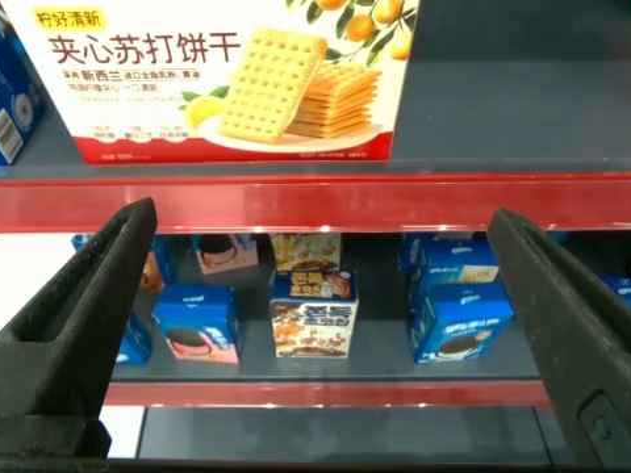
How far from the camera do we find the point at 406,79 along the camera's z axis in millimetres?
353

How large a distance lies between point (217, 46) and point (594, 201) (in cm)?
26.6

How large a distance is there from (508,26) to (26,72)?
0.41 metres

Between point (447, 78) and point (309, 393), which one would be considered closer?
point (447, 78)

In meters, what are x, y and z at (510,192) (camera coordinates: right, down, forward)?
(0.131, -0.030, 0.298)

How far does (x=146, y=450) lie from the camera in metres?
0.88

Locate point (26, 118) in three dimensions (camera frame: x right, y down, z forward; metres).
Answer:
(-0.210, -0.086, 0.299)

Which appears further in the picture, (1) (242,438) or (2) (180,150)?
(1) (242,438)

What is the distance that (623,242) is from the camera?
795 mm

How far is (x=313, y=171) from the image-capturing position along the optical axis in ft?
0.94

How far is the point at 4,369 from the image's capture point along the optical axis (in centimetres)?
7.0

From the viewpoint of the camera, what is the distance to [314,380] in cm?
61.5

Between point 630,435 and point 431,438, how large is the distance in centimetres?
95.2

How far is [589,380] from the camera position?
8.7 cm

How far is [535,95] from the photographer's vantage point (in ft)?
1.13

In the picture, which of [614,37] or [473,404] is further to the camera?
[473,404]

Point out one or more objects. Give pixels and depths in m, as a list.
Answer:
- red cracker box [229,72]: 0.236 m
- shelf [301,204]: 0.295 m

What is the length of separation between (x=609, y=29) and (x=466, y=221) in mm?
258
